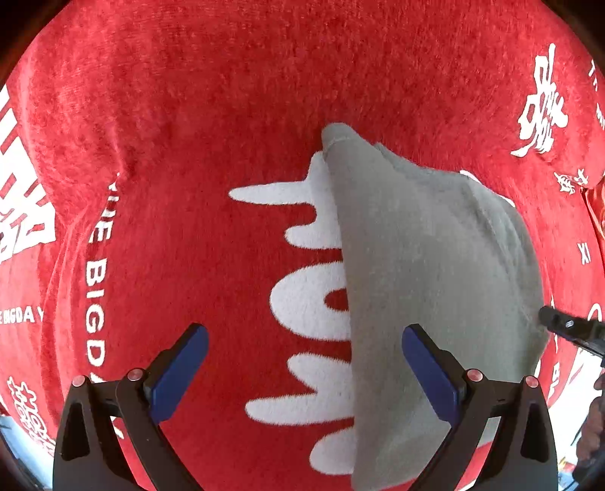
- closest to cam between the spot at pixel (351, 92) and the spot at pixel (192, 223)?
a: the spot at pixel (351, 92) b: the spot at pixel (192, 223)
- a: the spot at pixel (351, 92)
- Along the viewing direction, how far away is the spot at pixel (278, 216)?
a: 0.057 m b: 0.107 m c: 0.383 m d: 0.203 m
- d: 0.203 m
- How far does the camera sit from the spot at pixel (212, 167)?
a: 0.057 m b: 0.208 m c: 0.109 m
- b: 0.208 m
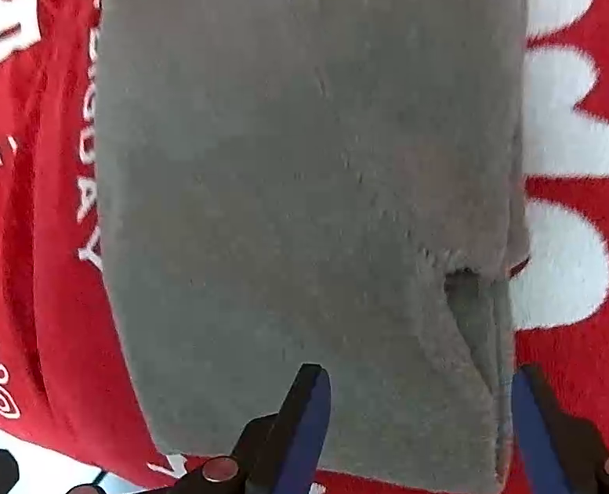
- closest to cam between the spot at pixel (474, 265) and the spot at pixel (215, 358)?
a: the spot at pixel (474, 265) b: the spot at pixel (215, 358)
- a: the spot at pixel (474, 265)
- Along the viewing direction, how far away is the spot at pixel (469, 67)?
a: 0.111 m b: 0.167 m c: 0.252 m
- b: 0.167 m
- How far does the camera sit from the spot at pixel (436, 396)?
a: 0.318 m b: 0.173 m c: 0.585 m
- b: 0.173 m
